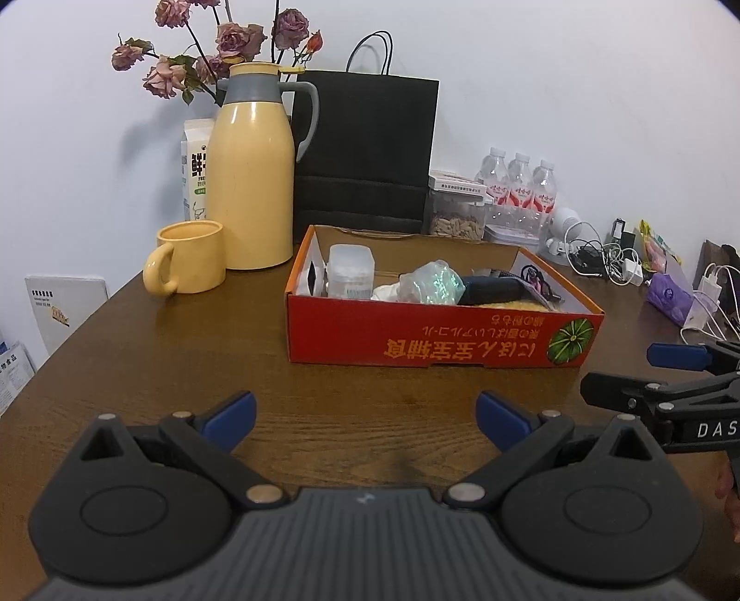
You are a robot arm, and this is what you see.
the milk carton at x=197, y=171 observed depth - 48.8 centimetres
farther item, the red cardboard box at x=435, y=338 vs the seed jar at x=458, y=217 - the seed jar
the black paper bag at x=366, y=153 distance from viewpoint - 56.2 centimetres
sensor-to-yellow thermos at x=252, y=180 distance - 43.4 centimetres
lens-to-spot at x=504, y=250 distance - 50.5 centimetres
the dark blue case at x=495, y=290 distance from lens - 33.6 centimetres
